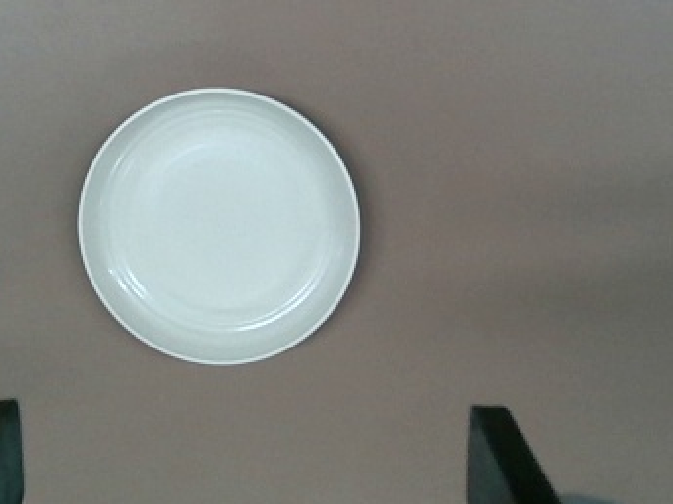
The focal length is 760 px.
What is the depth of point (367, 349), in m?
0.565
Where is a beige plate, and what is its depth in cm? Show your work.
Pixel: (219, 225)
Endpoints: (77, 227), (361, 227)
Size in the image = 361 - 77 = 284 px
Physical size ≈ 19.9 cm
Depth = focal length · physical size / size in the image = 760 · 19.9 / 284 = 53.3 cm
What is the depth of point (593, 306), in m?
0.555
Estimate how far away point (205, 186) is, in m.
0.549
